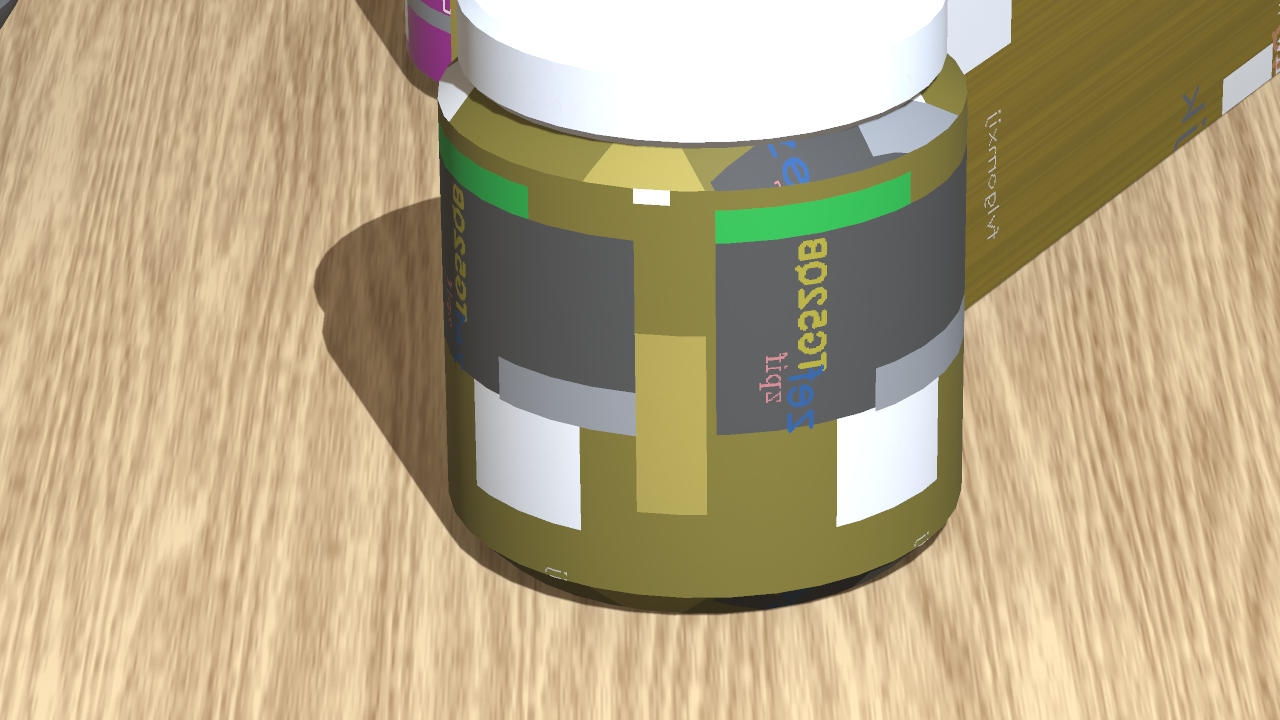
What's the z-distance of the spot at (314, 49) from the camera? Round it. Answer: approx. 115 cm
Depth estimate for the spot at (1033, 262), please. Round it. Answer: approx. 105 cm
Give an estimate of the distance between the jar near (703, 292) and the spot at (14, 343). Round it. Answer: approx. 18 cm
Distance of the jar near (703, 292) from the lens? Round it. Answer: approx. 89 cm
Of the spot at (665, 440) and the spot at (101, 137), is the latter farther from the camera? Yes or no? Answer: yes
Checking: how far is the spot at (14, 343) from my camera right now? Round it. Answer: approx. 102 cm
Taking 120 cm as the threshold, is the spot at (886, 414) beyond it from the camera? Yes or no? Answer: no
